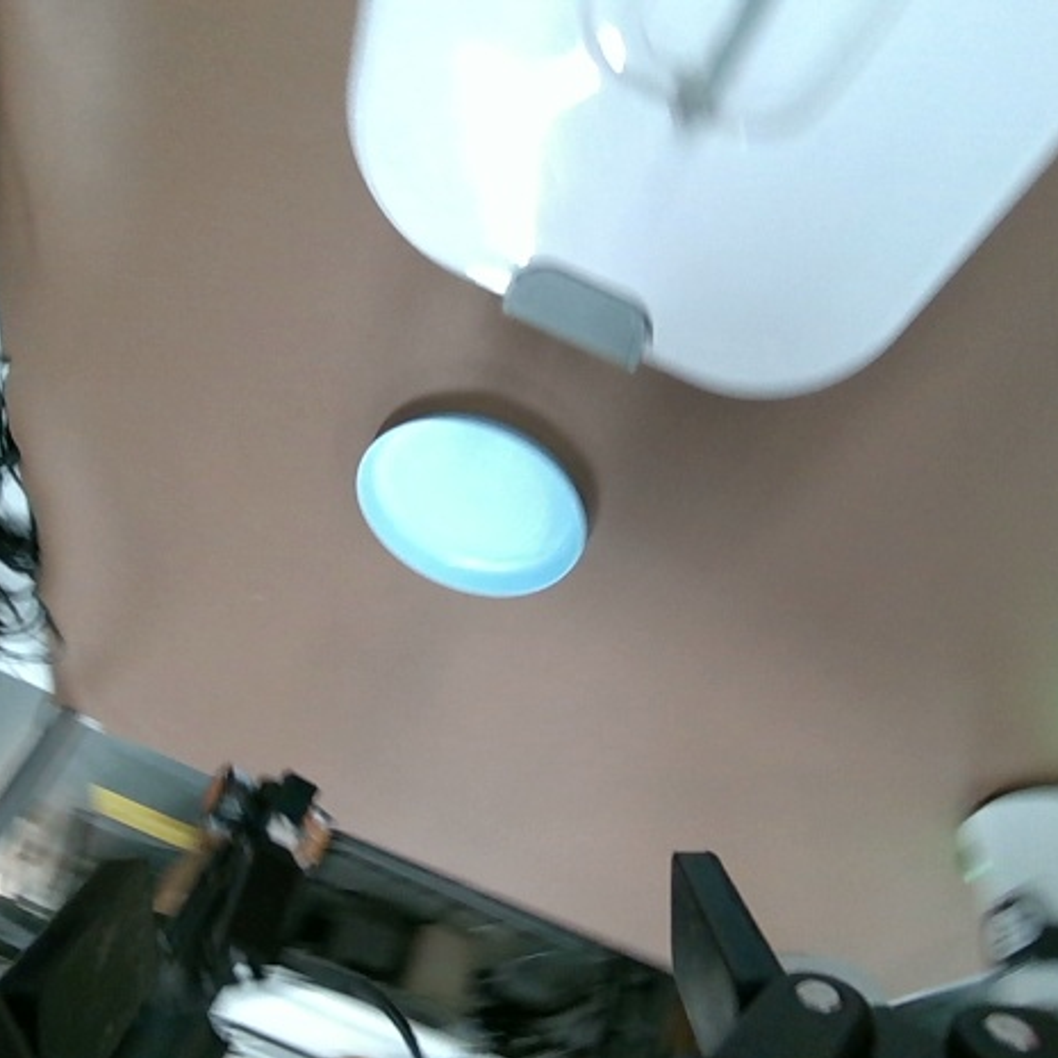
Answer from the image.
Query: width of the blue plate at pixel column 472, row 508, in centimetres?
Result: 19cm.
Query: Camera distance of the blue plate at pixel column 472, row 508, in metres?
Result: 0.70m.
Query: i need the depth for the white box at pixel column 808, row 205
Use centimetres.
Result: 32cm.
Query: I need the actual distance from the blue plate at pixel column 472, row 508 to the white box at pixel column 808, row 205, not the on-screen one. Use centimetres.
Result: 41cm.
